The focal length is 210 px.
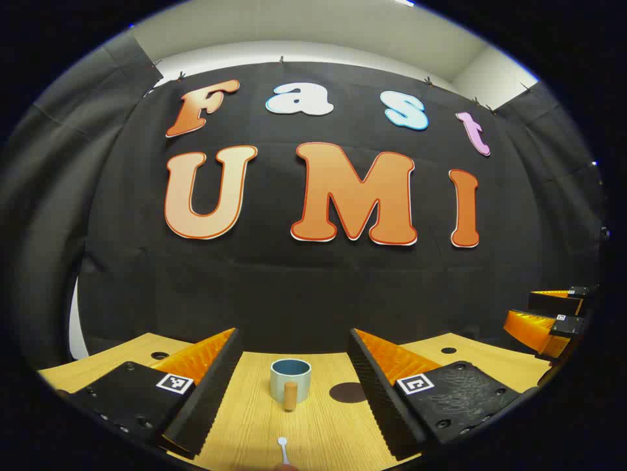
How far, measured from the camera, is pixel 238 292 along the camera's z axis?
0.545m

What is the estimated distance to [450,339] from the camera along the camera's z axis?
1.809 ft

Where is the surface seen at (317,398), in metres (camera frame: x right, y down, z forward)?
(0.022, 0.387, 0.312)

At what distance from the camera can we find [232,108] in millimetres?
572

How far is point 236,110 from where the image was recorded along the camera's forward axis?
57.3 cm

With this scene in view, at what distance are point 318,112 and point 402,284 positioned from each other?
70.1 cm

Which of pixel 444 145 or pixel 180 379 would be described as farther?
pixel 444 145

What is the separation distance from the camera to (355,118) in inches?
24.58

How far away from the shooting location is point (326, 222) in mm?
564

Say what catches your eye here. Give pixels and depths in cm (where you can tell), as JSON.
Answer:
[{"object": "wooden desktop", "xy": [324, 425]}, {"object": "blue-grey cup", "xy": [290, 378], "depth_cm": 28.3}, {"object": "toothbrush", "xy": [282, 443]}, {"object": "dark round coaster", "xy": [348, 392], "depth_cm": 33.3}]

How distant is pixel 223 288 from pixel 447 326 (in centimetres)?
79.5

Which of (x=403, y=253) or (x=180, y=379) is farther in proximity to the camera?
(x=403, y=253)

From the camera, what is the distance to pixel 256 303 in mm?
549

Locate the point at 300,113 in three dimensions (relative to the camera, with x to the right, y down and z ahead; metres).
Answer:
(-0.033, -0.471, 0.600)

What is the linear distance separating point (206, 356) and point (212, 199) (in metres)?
0.554

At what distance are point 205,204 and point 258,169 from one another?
19.6 cm

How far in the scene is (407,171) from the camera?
601mm
